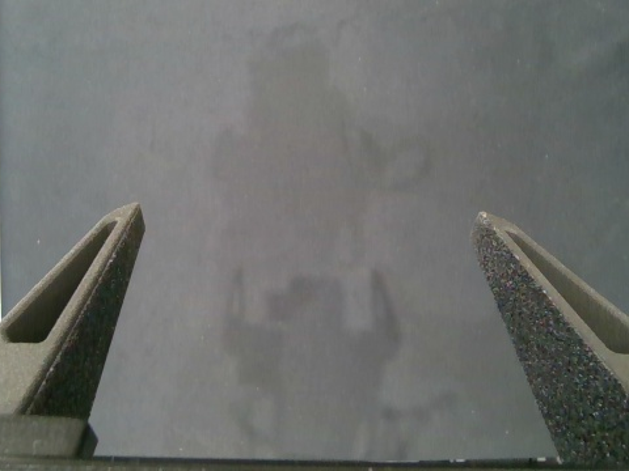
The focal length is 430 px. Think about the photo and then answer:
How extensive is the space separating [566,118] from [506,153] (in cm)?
5.3

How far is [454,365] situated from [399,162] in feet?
0.52

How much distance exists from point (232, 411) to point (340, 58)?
0.952 feet

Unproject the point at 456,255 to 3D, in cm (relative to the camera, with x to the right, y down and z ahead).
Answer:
(10.7, 1.5, 33.4)

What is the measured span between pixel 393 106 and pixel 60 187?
27.5 centimetres

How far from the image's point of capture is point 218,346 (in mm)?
325

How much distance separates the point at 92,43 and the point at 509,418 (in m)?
0.44

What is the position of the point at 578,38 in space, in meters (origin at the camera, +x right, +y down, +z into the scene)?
(0.203, -0.153, 0.348)

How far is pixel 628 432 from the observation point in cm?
7.4

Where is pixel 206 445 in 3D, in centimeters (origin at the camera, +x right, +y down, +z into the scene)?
(-8.3, 16.2, 32.0)

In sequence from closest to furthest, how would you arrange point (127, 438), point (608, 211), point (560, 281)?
point (560, 281) < point (127, 438) < point (608, 211)

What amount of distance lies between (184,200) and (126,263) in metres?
0.23

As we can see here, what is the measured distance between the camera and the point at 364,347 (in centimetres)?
32.8

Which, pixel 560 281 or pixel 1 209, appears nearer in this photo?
pixel 560 281

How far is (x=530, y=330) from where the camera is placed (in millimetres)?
102

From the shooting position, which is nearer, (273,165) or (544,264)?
(544,264)

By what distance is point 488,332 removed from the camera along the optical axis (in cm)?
33.0

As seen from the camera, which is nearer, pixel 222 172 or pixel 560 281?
pixel 560 281

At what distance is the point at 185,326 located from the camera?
32.5cm

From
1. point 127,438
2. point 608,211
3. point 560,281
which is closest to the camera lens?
point 560,281

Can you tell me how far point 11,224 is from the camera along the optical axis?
12.74 inches

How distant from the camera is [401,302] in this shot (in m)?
0.33

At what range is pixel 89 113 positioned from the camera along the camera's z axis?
1.089 ft
